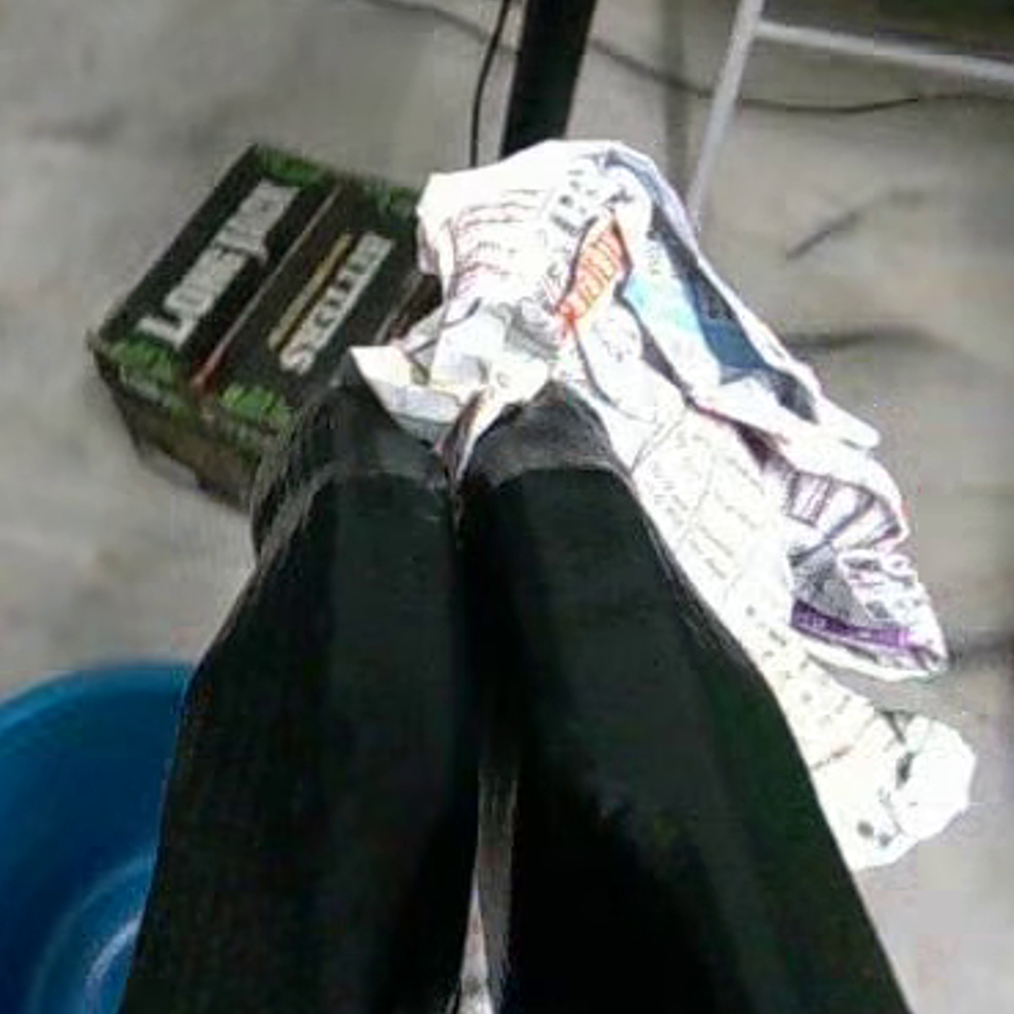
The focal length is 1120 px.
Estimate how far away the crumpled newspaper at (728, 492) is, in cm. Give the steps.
Real span ≈ 7.9 cm
Opposite edges: (425, 192), (915, 677)
Span in pixels = √((915 − 425)² + (677 − 192)²) = 689 px
Depth = focal length × real span / span in pixels = 1120 × 7.9 / 689 = 12.8 cm
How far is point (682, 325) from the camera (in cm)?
12.6
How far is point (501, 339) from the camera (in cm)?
9.4
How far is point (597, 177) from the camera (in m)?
0.121
